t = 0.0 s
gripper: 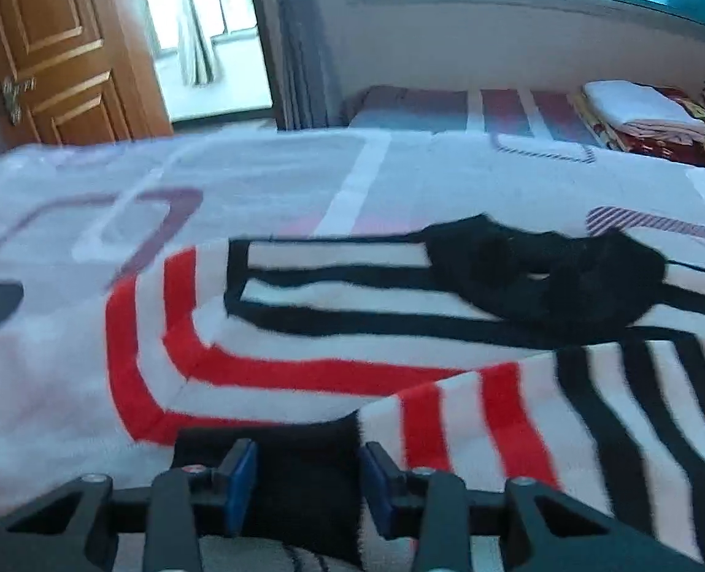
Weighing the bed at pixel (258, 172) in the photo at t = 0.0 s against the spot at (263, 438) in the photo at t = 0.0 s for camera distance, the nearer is the spot at (263, 438) in the photo at t = 0.0 s.
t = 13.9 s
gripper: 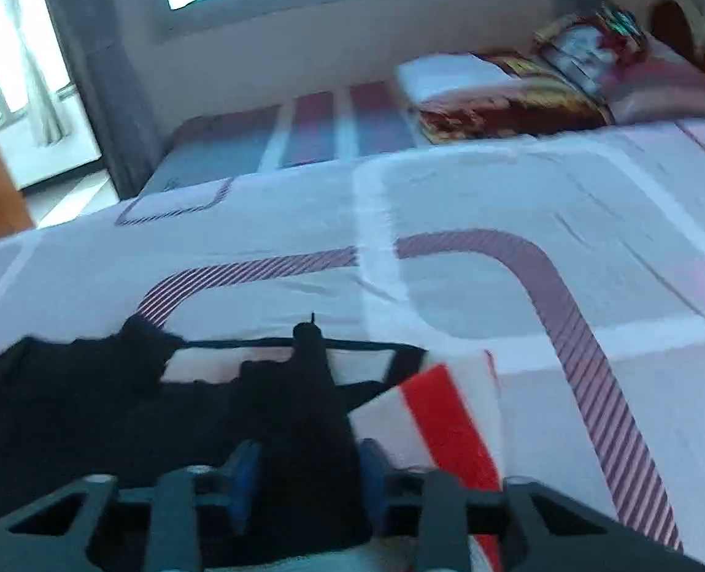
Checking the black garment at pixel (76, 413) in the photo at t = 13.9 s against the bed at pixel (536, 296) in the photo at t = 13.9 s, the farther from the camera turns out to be the bed.
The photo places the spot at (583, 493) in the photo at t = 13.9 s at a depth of 0.146 m.
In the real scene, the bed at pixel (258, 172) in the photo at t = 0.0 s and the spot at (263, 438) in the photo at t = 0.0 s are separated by 0.311 m, point to point.
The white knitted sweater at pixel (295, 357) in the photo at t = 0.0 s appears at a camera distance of 0.216 m.
